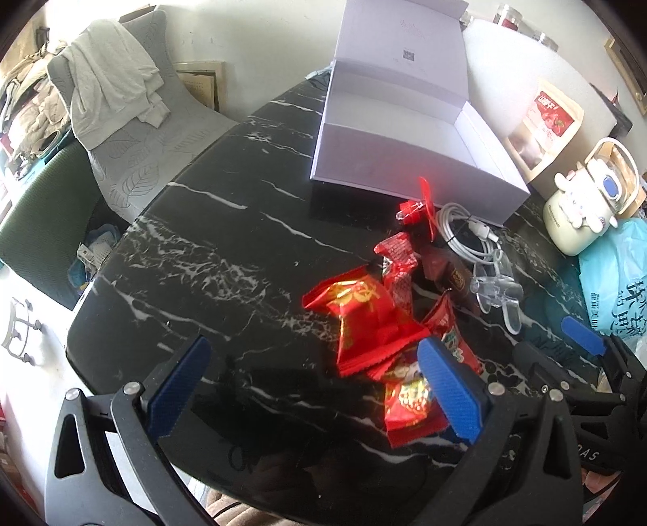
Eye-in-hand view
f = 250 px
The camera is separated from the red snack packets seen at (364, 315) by 12.1 cm.
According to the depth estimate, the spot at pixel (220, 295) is 15.4 cm from the camera.
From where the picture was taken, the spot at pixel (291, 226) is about 18.7 cm away.
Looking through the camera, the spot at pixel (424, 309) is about 16.7 cm away.
